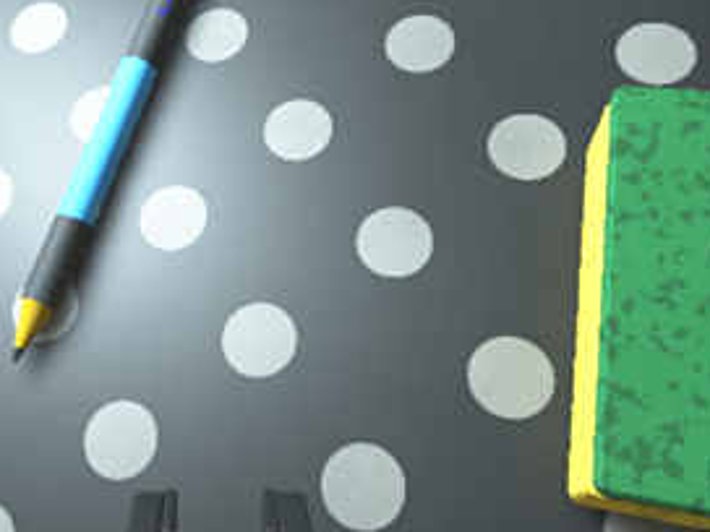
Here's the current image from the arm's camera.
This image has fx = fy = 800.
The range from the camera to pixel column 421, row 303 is 8 in.
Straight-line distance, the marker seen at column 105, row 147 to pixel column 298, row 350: 3 in.
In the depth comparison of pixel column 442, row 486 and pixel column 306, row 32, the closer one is pixel column 442, row 486.
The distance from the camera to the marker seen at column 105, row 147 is 9 in.
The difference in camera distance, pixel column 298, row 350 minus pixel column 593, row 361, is 1 in.
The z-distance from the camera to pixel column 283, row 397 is 8 in.
